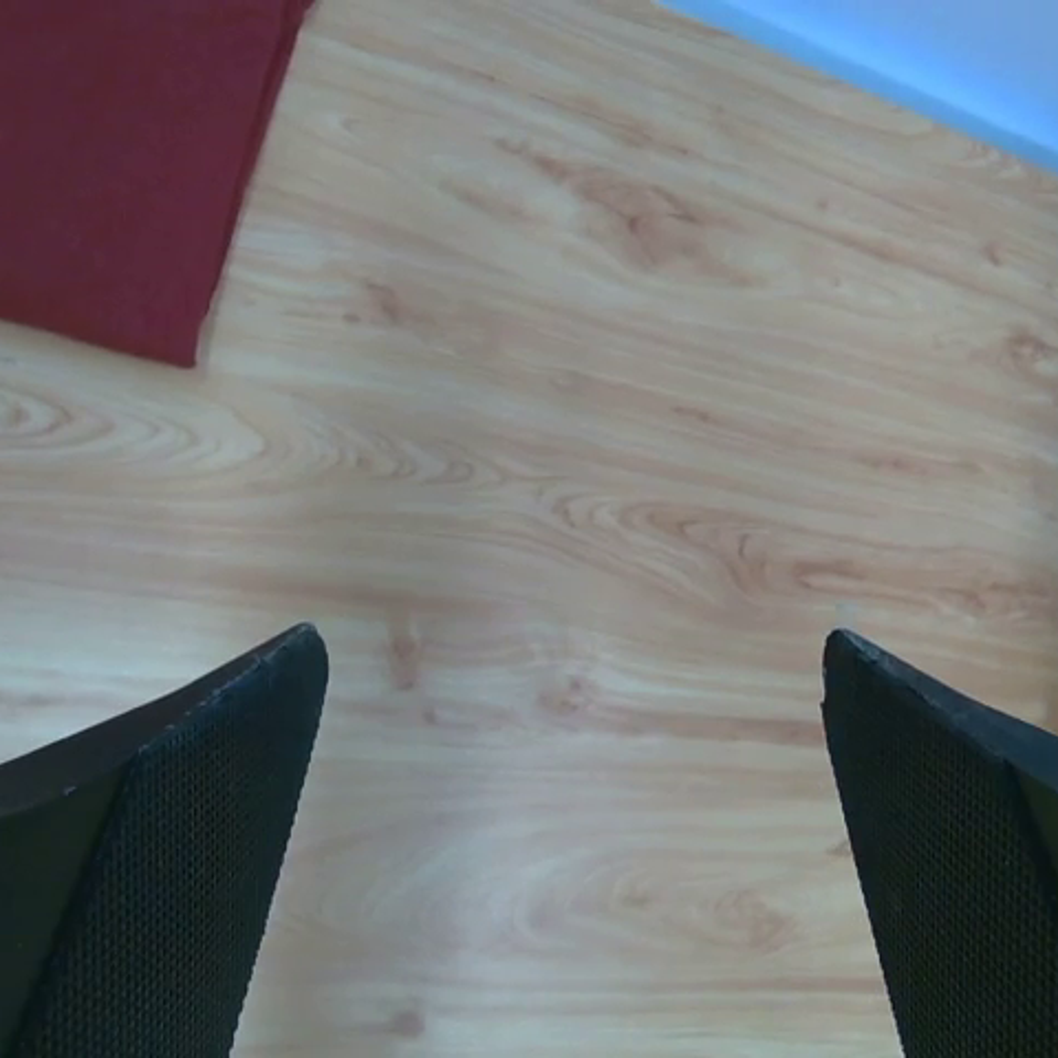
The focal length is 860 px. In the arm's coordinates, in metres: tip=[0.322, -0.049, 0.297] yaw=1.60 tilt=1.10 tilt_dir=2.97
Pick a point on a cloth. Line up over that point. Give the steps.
Cloth: at (60, 148)
Where the gripper would land: (354, 685)
Offset right in the picture ~ -0.142 m
Offset up in the picture ~ 0.223 m
Picture right, in the arm's axes = (cos(yaw), sin(yaw)) = (cos(1.60), sin(1.60)) = (-0.029, 1.000)
Picture up, in the arm's axes = (-sin(yaw), cos(yaw)) = (-1.000, -0.029)
Move = offset right * picture right + offset up * picture up = -0.142 * (-0.029, 1.000) + 0.223 * (-1.000, -0.029) = (-0.219, -0.148) m
Goal = tip + move = (0.322, -0.049) + (-0.219, -0.148) = (0.103, -0.197) m
Length of the move = sqrt((-0.219)**2 + (-0.148)**2) = 0.264 m
Lined up before the move (within 0.02 m)? 0.264 >= 0.02, so no
